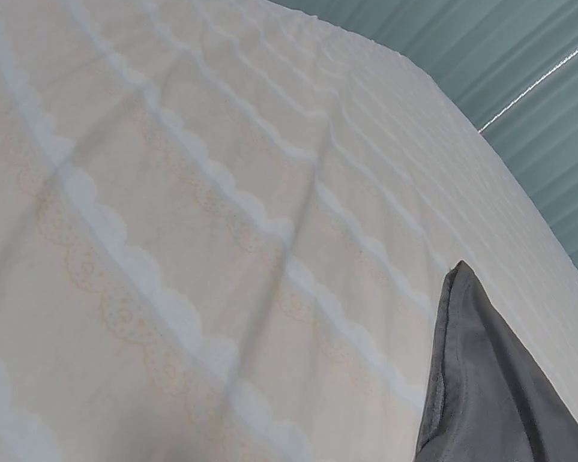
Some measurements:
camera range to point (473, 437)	15.3 centimetres
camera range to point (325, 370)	14.9 centimetres
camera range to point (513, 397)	19.8 centimetres
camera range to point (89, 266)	12.9 centimetres
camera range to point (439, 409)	15.7 centimetres
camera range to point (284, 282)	17.2 centimetres
